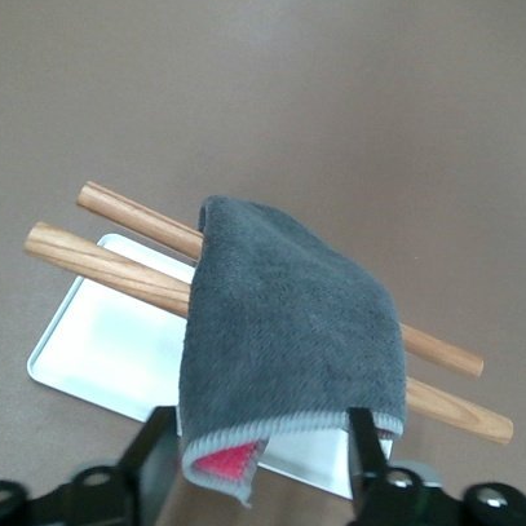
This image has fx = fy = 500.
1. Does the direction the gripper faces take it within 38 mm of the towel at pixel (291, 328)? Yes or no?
Yes.
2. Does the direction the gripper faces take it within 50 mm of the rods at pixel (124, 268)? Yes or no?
No.
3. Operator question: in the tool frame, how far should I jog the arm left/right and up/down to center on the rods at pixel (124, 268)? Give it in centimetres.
Left by 6.2 cm, then up by 4.7 cm.
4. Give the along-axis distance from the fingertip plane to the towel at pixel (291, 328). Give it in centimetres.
3.5 cm.
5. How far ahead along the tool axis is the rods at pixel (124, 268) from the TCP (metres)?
0.052 m.
